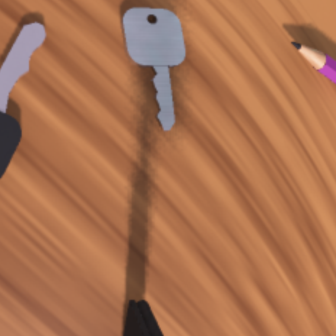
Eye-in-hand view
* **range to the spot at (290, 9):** 0.160 metres
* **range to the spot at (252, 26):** 0.151 metres
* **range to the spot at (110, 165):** 0.128 metres
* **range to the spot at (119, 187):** 0.129 metres
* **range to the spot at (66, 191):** 0.122 metres
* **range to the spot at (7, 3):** 0.114 metres
